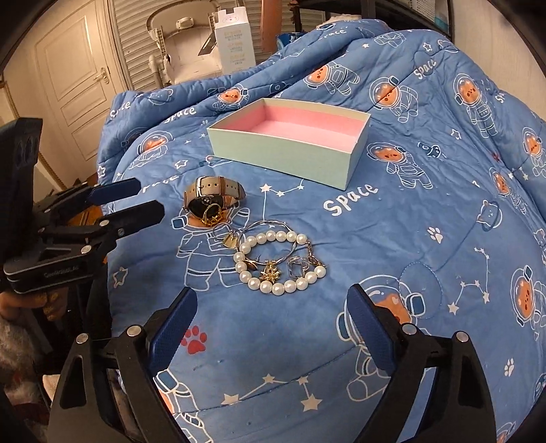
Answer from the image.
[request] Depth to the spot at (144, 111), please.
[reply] Roughly 32.7 centimetres.
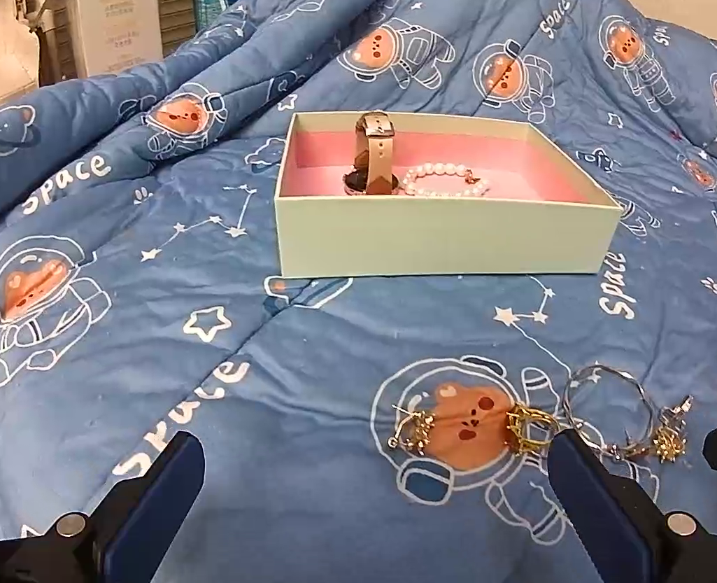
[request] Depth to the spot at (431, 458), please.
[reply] Roughly 15.1 centimetres.
